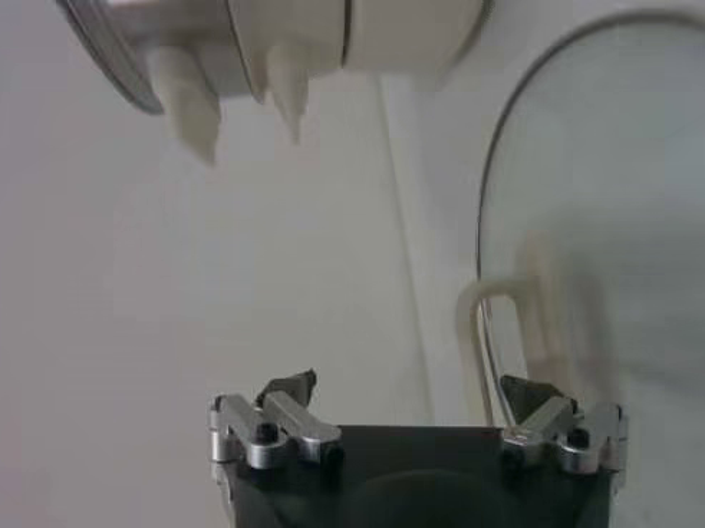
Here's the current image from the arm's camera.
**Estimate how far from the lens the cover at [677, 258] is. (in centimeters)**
17.0

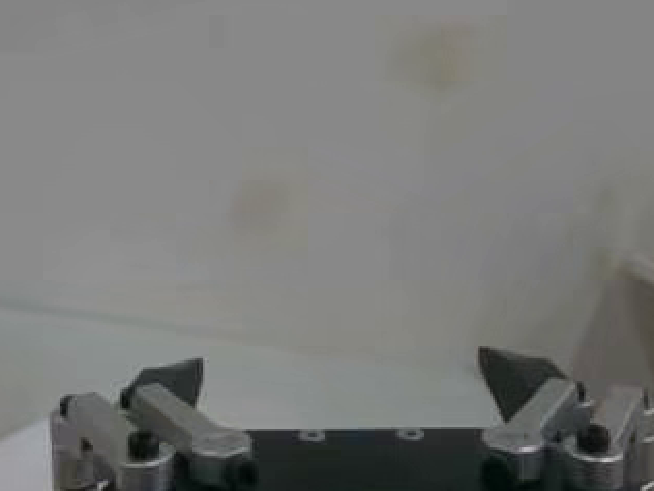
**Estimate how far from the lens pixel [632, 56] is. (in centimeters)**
68.7

